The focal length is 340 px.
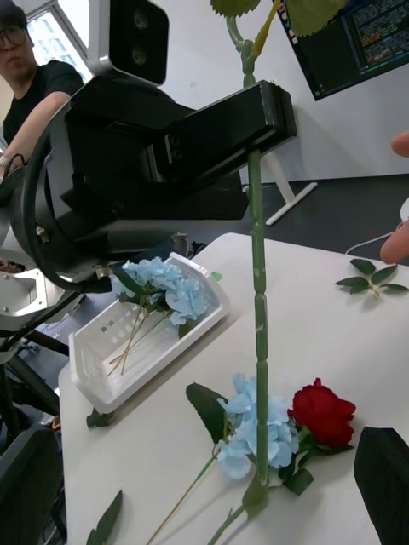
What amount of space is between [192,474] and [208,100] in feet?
11.129

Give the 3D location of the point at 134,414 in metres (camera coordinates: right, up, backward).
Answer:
(-0.136, -0.289, -0.686)

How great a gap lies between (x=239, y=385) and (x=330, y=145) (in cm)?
249.4

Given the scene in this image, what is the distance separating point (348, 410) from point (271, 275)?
436 mm

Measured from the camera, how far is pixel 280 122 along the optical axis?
0.132 m

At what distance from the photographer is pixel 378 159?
227.7cm

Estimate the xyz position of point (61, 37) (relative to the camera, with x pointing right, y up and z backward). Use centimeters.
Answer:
(-152.5, 260.9, -364.3)

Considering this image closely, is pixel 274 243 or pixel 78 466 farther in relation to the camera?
pixel 274 243

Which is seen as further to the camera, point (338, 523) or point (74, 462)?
point (74, 462)

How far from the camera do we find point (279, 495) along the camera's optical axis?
1.343 ft

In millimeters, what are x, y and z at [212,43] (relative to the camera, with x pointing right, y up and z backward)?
(100, 1877, -2703)

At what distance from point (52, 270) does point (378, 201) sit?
2381 millimetres

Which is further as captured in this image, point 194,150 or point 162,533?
point 162,533

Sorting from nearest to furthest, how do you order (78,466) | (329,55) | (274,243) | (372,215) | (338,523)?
(338,523) < (78,466) < (274,243) < (329,55) < (372,215)

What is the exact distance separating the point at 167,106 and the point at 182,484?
51.5cm

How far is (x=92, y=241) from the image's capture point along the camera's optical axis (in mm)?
200

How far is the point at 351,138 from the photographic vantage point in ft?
7.600

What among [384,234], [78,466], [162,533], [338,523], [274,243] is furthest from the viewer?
[384,234]

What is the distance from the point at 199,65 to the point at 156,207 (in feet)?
11.103

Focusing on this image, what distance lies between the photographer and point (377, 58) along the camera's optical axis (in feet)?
4.934

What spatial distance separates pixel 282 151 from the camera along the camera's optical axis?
2.970 meters

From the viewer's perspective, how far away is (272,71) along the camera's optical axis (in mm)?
2425

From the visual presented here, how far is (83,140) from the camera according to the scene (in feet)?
0.469
